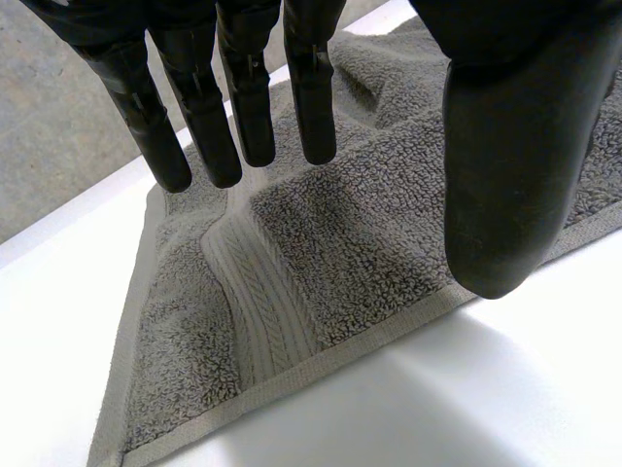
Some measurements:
The camera is separated from point [20, 175] by 54.9cm.
Of the two, point [520, 403] and point [17, 123], the farther is point [17, 123].
In this image, the depth of point [364, 399] is roughly 12.2cm.
